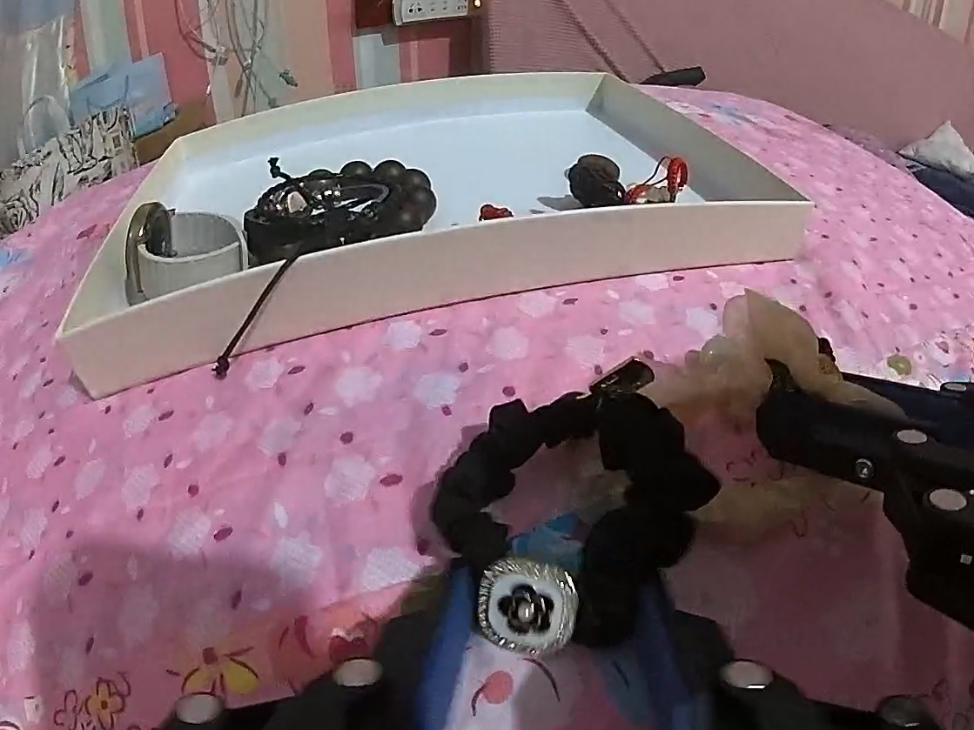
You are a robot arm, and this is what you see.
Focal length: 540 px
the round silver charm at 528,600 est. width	0.021 meters
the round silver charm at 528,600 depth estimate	0.111 meters
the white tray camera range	0.310 meters
